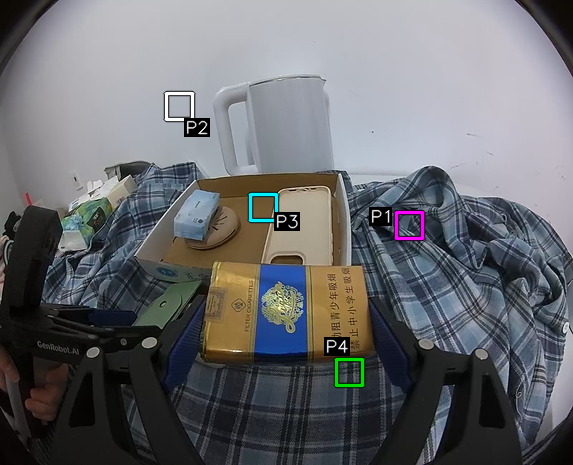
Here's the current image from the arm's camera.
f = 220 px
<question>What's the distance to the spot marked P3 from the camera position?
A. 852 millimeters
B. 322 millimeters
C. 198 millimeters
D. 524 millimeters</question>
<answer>B</answer>
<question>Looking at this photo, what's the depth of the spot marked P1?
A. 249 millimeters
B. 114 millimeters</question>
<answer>A</answer>
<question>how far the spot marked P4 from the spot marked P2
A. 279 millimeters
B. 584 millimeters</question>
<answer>B</answer>
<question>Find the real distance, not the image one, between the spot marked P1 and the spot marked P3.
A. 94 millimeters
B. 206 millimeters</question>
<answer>B</answer>
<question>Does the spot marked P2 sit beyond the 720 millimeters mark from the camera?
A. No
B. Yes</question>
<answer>A</answer>
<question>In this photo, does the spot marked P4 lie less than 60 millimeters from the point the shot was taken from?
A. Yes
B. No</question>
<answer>B</answer>
